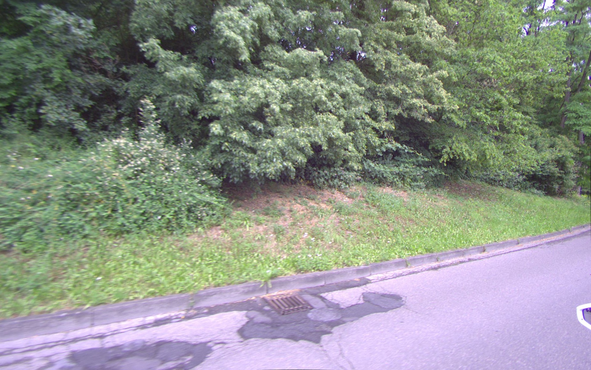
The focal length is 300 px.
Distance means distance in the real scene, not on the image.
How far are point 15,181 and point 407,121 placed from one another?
12.5 m

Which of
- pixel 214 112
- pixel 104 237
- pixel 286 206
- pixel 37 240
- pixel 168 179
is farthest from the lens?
pixel 286 206

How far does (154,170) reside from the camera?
18.0 feet

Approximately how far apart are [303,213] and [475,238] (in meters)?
4.55

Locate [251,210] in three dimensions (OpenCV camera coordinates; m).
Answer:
(-1.00, 0.48, 6.59)

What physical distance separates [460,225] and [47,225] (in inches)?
375

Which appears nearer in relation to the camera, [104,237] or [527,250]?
[104,237]

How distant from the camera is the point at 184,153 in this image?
6.39 m

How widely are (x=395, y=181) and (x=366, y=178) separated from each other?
103 centimetres

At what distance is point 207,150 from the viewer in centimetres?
606

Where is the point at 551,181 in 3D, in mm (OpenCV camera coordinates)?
(15996, -363, 19126)

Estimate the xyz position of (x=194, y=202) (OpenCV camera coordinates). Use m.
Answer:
(-1.94, 0.27, 5.69)

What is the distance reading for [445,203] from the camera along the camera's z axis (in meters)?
10.8

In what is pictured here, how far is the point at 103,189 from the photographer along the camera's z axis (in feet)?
15.9

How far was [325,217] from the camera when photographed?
21.9 ft

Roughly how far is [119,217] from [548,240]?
1154 cm

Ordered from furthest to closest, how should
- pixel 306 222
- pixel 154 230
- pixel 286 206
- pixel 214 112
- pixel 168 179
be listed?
pixel 286 206 > pixel 306 222 > pixel 214 112 > pixel 168 179 > pixel 154 230

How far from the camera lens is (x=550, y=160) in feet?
59.7

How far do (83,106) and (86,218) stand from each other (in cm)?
283

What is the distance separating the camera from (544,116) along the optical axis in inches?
944

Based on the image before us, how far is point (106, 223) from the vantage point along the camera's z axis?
489 cm

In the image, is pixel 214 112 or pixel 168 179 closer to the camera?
pixel 168 179

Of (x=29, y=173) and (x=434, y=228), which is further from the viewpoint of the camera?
(x=434, y=228)
